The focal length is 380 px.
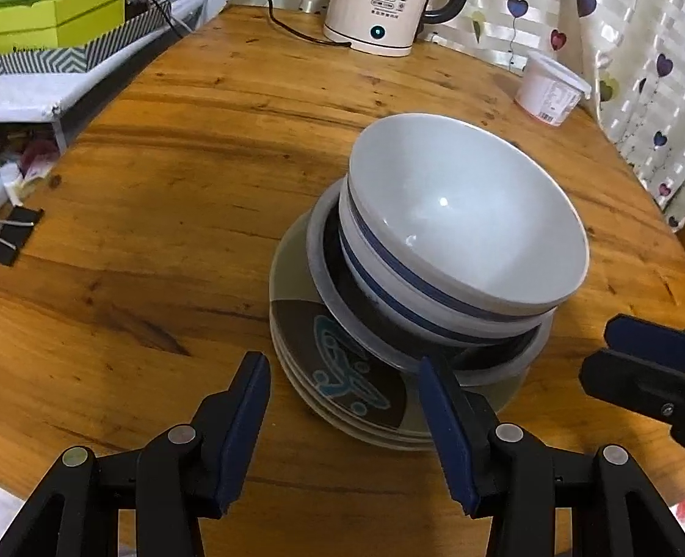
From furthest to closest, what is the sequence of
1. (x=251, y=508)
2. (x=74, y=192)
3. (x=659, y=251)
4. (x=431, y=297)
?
1. (x=659, y=251)
2. (x=74, y=192)
3. (x=251, y=508)
4. (x=431, y=297)

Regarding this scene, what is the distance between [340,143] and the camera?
31.7 centimetres

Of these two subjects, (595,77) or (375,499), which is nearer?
(375,499)

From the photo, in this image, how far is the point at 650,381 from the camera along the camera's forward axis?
0.096 meters

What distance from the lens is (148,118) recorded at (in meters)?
0.288

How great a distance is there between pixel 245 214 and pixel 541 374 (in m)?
0.227

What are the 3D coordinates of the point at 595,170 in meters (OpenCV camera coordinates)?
(0.374, -0.156, 0.445)

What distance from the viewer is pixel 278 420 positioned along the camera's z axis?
174 mm

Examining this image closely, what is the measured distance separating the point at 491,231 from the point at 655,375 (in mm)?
108

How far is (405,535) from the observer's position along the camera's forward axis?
0.495ft

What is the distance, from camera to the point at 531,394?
21.0 cm

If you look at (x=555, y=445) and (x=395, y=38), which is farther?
(x=395, y=38)

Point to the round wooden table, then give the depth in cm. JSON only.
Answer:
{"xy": [198, 197], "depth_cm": 24.5}

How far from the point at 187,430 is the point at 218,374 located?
107 mm

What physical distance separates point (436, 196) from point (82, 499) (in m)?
0.185

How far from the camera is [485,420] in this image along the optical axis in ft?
0.274

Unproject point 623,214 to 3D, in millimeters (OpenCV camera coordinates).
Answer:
(374, -81, 391)

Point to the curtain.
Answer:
[649,8]

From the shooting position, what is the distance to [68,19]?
28.1 cm
